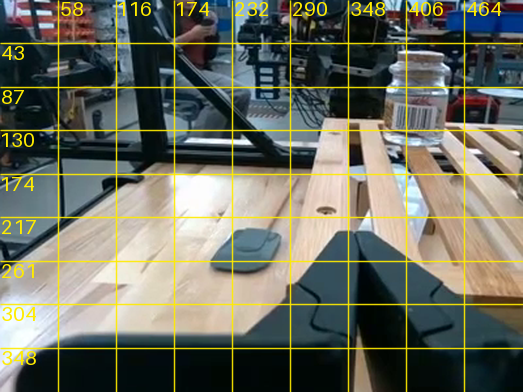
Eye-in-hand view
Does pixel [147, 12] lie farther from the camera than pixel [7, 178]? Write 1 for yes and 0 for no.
0
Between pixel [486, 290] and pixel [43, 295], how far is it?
41.5 cm
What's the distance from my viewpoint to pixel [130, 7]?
71.9 cm
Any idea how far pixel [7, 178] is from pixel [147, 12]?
306.6 cm
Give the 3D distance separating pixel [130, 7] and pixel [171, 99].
280.1 cm
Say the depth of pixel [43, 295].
43.0 cm
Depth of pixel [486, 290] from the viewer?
12.5 cm
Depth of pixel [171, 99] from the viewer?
344.2 cm
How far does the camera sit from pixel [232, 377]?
3.5 cm
